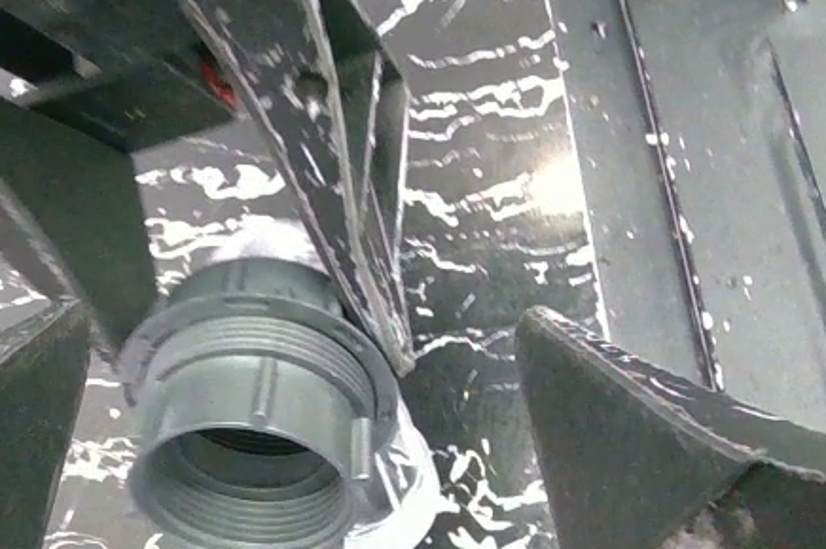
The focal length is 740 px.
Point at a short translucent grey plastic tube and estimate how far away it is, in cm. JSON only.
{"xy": [330, 487], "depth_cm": 17.1}
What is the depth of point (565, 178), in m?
0.398
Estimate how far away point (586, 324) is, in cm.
36.4
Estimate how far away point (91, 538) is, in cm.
42.5
